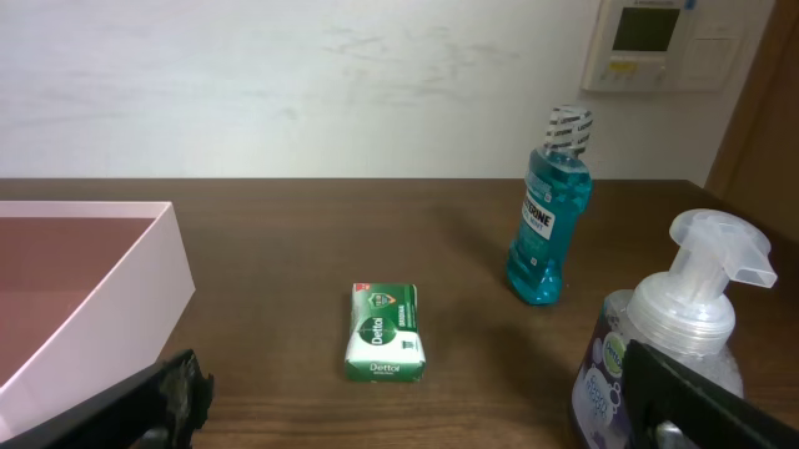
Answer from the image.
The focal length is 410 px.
- lateral correction for the teal mouthwash bottle at (558,178): 0.130 metres to the right
- tool tip to the pump bottle at (676,316) along axis: 0.086 metres
- remaining stroke from fingertips to the teal mouthwash bottle at (558,178): 0.243 metres
- L/R of the pump bottle at (676,316) w.r.t. gripper: right
- Euclidean distance to the green soap packet at (383,359) from fingertips: 0.199 metres
